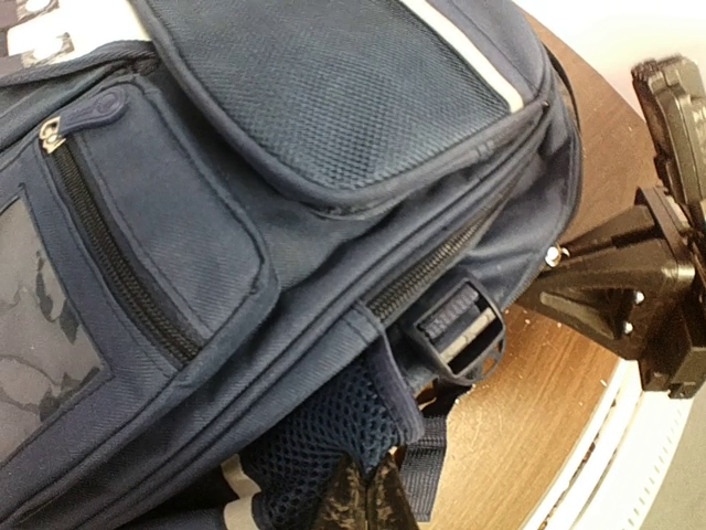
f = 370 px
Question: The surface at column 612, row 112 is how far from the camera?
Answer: The surface at column 612, row 112 lies at roughly 39.6 cm from the camera.

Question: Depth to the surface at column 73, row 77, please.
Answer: From the lens, the surface at column 73, row 77 is about 10.3 cm away.

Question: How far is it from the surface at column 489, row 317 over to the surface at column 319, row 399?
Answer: The Euclidean distance from the surface at column 489, row 317 to the surface at column 319, row 399 measures 6.2 cm.

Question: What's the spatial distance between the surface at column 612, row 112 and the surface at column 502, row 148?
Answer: A straight line from the surface at column 612, row 112 to the surface at column 502, row 148 would be 43.2 cm long.

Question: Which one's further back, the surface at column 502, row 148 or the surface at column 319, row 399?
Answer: Between the surface at column 502, row 148 and the surface at column 319, row 399, the more distant from the lens is the surface at column 502, row 148.

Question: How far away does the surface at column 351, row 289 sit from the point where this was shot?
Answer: From the look of it, the surface at column 351, row 289 is 10.7 cm from the camera.

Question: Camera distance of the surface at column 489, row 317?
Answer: In camera coordinates, the surface at column 489, row 317 has a depth of 12.1 cm.

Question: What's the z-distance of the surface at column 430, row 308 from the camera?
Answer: Looking through the camera, the surface at column 430, row 308 is about 11.8 cm away.

